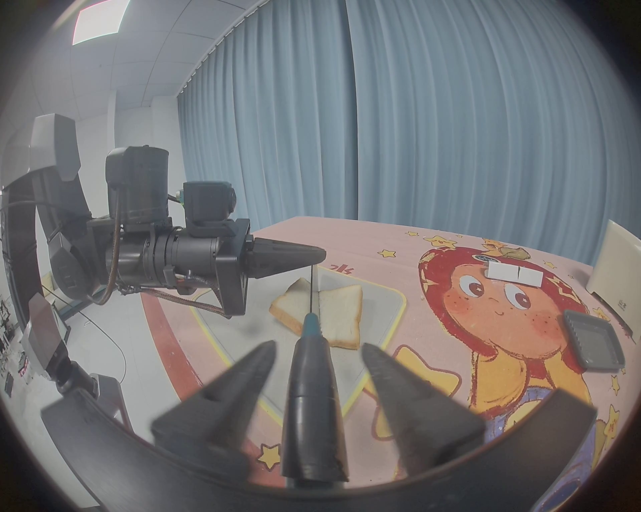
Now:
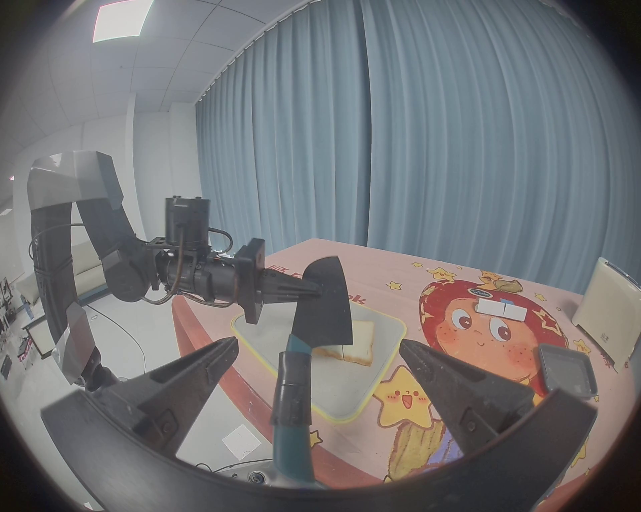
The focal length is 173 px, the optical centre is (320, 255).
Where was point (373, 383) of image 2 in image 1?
[362, 374]
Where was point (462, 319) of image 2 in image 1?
[472, 286]
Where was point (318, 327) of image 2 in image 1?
moved
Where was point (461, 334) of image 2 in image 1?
[475, 303]
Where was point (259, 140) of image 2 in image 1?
[242, 125]
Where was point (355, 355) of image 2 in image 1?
[334, 337]
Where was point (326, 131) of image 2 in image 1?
[309, 108]
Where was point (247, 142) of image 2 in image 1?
[230, 128]
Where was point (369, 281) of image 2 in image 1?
[358, 250]
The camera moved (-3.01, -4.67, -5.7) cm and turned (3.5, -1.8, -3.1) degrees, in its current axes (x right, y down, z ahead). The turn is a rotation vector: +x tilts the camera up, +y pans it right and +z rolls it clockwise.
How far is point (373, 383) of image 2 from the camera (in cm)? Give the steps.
Same point in image 1: (362, 374)
Lens distortion: too large to triangulate
Estimated depth ≈ 17.6 cm
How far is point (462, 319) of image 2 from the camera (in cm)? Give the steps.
Same point in image 1: (472, 286)
Lens distortion: too large to triangulate
Estimated depth ≈ 25.5 cm
